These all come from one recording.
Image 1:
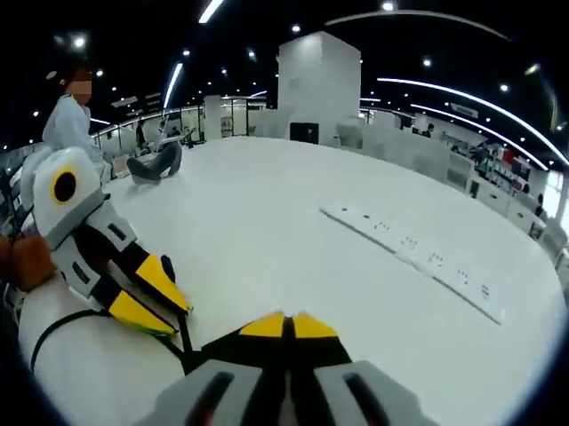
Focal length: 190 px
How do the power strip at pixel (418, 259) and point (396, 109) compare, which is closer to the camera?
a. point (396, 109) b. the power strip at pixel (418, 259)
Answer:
b.
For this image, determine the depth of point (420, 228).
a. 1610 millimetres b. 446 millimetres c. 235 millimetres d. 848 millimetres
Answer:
c.
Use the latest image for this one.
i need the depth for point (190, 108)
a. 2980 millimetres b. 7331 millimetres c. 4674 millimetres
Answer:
c.
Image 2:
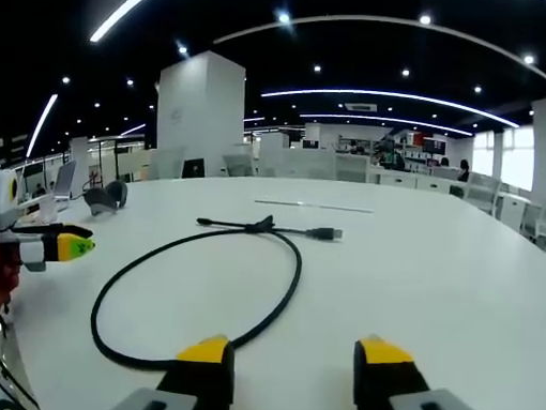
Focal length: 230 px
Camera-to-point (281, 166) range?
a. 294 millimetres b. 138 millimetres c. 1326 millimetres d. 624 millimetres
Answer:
c.
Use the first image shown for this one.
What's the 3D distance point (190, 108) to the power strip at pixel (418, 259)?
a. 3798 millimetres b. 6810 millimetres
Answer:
b.
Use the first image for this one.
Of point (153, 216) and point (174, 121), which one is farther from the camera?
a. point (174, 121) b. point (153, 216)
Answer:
a.
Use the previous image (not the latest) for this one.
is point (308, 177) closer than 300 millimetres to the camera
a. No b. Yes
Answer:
a.
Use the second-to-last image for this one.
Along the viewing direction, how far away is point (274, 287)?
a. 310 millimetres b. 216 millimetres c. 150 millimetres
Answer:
c.
